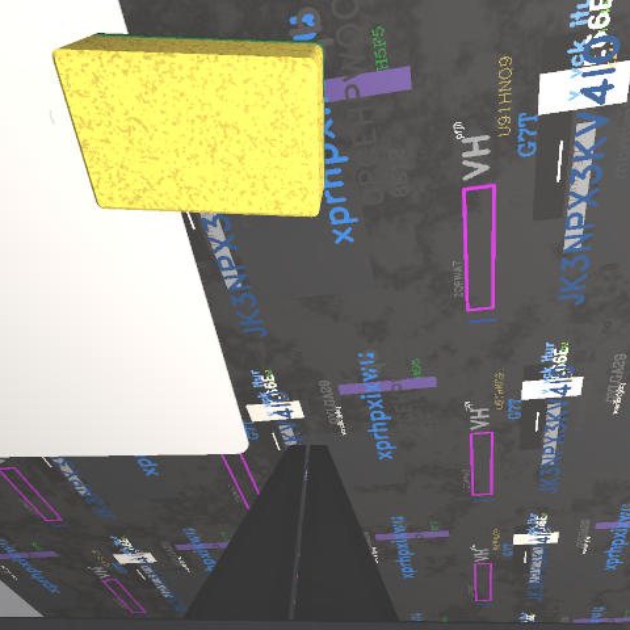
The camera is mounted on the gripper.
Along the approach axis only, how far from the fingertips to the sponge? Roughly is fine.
approx. 109 millimeters
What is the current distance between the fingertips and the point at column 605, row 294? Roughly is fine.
approx. 209 millimeters
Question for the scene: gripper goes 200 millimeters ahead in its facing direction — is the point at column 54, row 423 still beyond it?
no
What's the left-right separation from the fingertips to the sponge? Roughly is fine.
46 millimeters left
